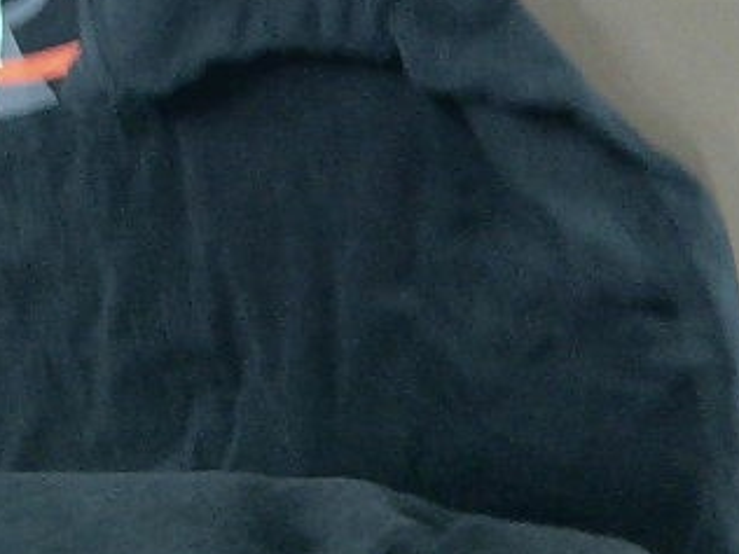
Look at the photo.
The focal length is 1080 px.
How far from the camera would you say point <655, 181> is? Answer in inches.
10
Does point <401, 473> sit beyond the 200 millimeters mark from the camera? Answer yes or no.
Yes
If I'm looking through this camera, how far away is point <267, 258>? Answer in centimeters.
34
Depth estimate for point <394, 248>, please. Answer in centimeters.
32
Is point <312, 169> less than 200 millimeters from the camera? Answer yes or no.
No
